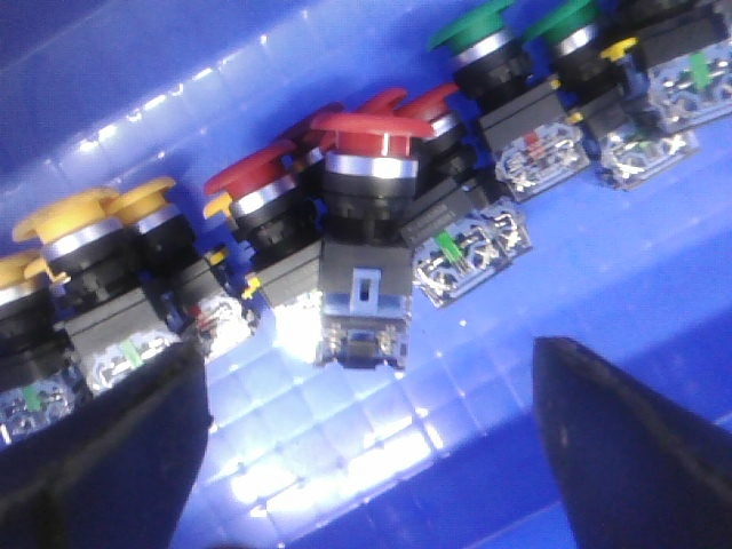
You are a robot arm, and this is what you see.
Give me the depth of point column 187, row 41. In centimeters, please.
~24.9 centimeters

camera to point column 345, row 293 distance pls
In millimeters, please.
~171 millimeters

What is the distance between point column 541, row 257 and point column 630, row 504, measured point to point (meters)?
~0.187 meters

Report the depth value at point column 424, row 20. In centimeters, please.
~24.6 centimeters

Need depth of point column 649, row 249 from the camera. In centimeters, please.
~25.6 centimeters

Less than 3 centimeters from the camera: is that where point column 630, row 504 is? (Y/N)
N

